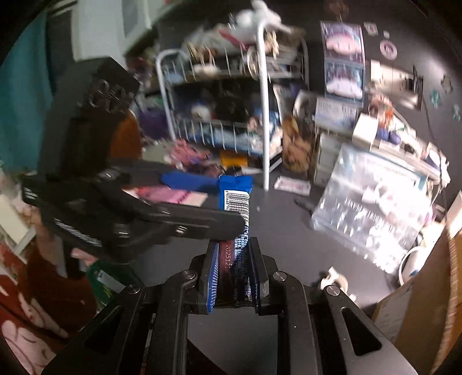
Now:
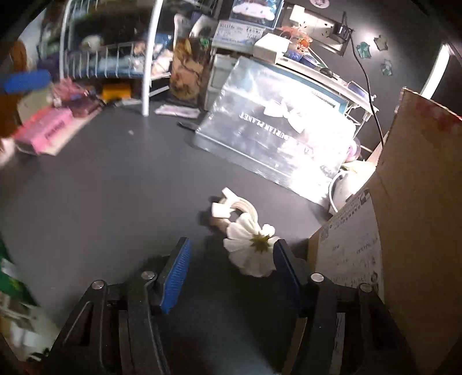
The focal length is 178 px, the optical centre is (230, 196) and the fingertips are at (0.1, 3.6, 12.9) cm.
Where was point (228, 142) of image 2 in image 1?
[335, 224]
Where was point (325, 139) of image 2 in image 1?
[405, 218]
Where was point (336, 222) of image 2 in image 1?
[393, 297]
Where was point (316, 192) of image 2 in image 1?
[392, 265]
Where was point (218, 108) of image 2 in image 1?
[328, 195]
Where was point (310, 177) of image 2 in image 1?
[389, 252]
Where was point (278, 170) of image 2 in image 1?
[367, 248]
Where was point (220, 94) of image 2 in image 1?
[329, 182]
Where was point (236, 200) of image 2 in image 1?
[336, 277]
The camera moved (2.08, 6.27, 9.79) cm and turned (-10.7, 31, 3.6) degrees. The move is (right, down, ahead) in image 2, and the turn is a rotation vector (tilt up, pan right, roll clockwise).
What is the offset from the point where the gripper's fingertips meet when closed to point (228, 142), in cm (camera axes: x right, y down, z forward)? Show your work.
In image 1: (335, 224)
Lens distortion: too large to triangulate
Depth: about 24.5 cm
Right of the camera: about -0.3 cm
Down from the camera: about -7.8 cm
Offset = (right, down, depth) - fingertips = (-0.3, -7.8, 24.5) - (0.1, 3.6, 12.9) = (-0.4, -11.4, 11.6) cm
If I closed now, would that point be between the fingertips? no
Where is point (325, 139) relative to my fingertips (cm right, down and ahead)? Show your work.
In image 1: (405, 218)
Lens distortion: too large to triangulate
Depth: about 24.3 cm
Right of the camera: about 15.1 cm
Down from the camera: about -9.1 cm
Offset = (right, down, depth) - fingertips = (15.1, -9.1, 24.3) - (0.1, 3.6, 12.9) = (15.0, -12.7, 11.4) cm
If I closed now, would that point be between the fingertips? no
